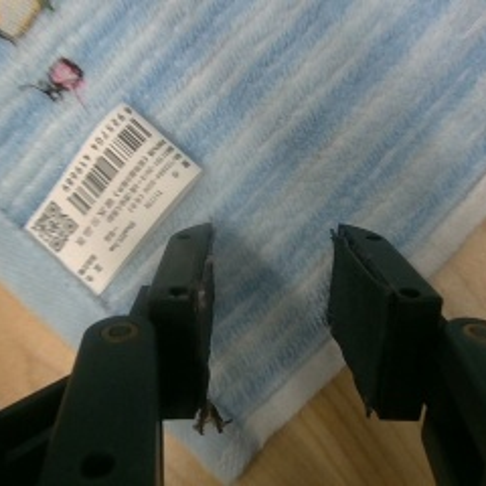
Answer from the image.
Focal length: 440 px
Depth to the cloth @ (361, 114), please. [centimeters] 11.7
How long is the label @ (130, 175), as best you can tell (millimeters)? 43
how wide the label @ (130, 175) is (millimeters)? 28
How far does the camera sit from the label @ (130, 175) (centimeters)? 11.8
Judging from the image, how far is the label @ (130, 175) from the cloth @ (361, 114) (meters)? 0.063
